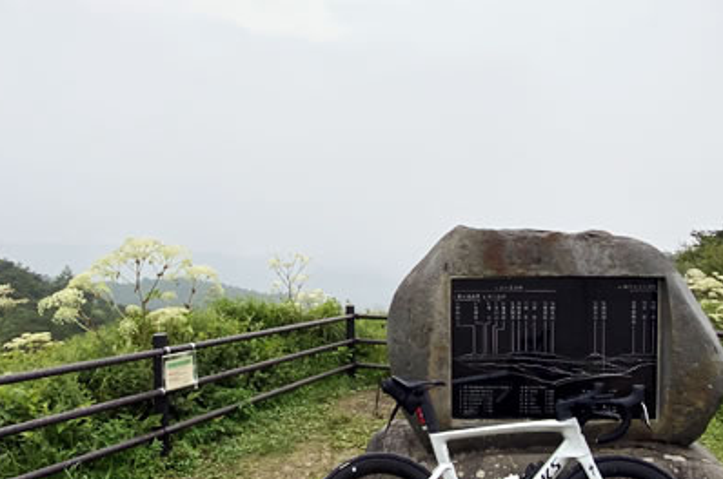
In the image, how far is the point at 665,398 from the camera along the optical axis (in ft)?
12.5

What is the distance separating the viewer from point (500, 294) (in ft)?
12.9

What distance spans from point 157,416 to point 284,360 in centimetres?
183

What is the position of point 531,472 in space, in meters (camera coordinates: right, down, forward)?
(0.97, 1.35, 3.34)

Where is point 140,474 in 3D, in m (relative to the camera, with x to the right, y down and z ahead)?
(-1.88, 2.02, 4.91)

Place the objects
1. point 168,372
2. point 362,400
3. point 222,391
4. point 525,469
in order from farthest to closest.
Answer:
point 362,400 > point 222,391 > point 168,372 > point 525,469

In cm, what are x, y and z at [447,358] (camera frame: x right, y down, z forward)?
(57, 80, 385)

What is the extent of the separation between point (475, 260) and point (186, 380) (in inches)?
123

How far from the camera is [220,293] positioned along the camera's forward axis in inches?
352

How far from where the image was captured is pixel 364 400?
25.6 feet

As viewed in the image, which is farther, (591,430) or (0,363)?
(0,363)

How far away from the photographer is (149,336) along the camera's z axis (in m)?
6.61

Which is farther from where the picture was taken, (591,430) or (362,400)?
(362,400)

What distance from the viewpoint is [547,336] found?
3.92 m

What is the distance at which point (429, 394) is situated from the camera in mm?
3713

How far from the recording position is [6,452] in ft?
13.7

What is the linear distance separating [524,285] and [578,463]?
1212 millimetres

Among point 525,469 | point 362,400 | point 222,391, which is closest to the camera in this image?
point 525,469

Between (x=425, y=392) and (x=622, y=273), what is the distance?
1567mm

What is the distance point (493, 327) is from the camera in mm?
3902

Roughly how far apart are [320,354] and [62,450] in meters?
4.44

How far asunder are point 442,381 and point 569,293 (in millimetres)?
1045
